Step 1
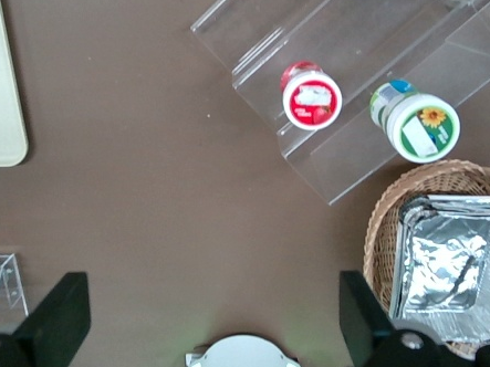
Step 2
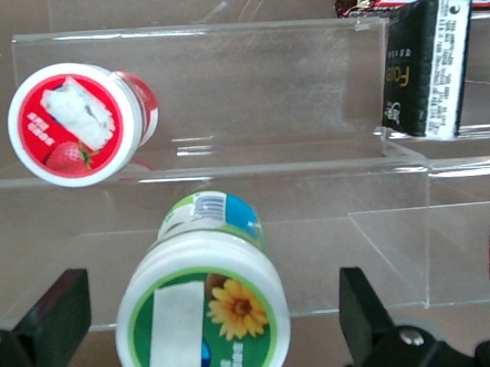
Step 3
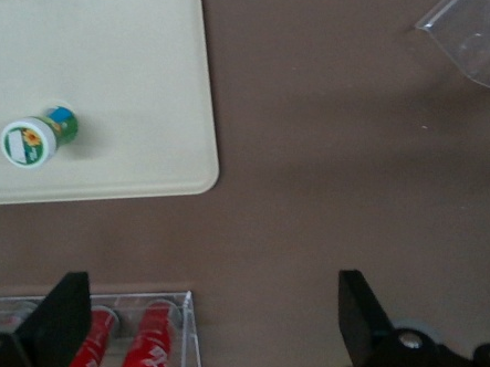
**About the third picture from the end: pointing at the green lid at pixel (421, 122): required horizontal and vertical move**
15.2 centimetres to the right, then 3.4 centimetres up

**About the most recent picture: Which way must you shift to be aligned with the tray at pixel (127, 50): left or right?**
left

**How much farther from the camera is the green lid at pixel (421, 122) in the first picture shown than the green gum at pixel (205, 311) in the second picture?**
21.1 centimetres

